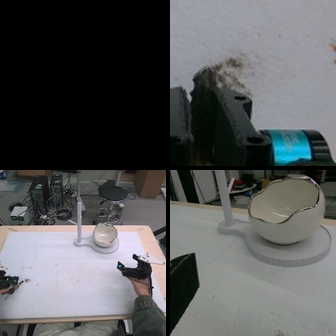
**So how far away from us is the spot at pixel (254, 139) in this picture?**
8.3 centimetres

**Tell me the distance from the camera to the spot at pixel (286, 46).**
16.7 centimetres

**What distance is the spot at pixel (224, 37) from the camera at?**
16.0 centimetres

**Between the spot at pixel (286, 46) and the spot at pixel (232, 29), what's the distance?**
2.6 centimetres

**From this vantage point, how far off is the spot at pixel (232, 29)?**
16.3 centimetres

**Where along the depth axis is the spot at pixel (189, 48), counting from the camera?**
15.3 centimetres

